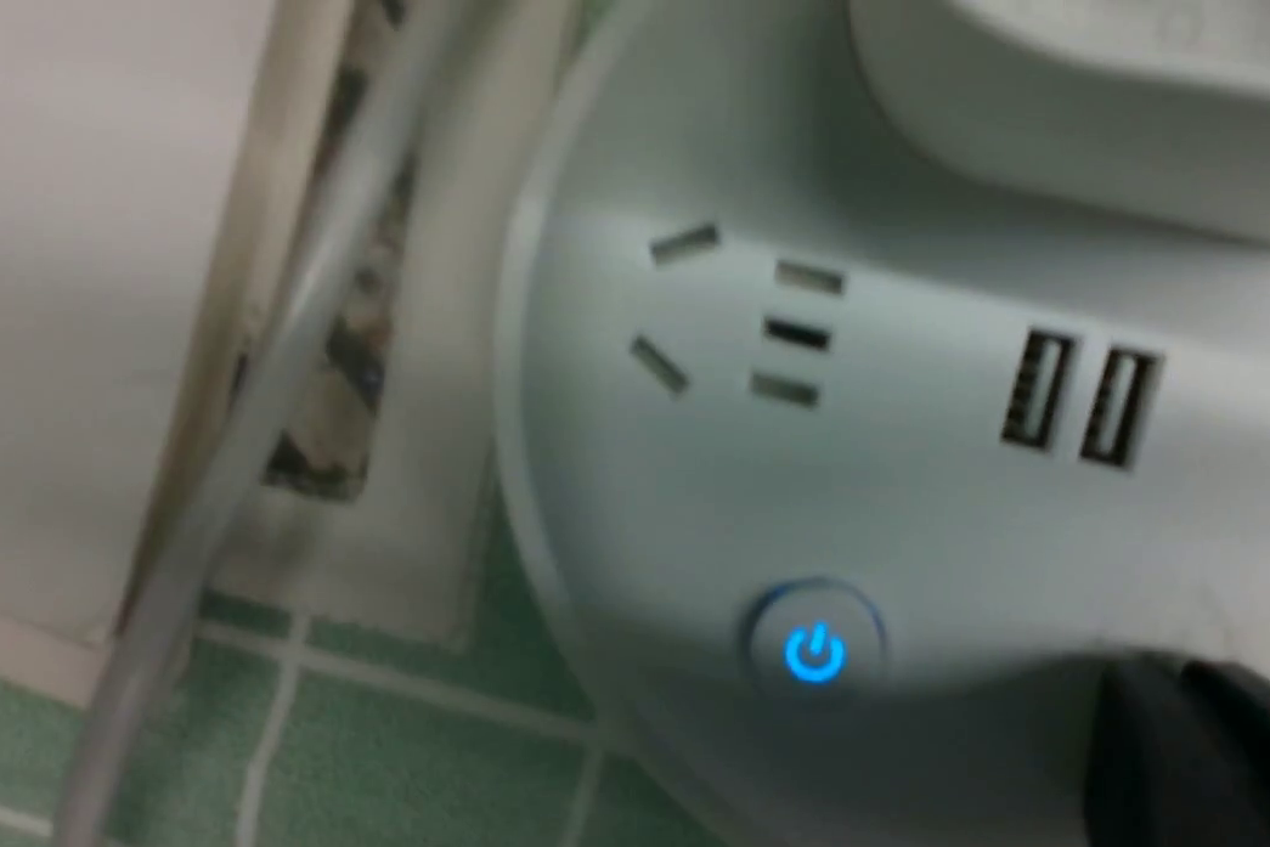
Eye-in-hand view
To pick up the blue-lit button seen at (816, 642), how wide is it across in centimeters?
around 1.5 centimeters
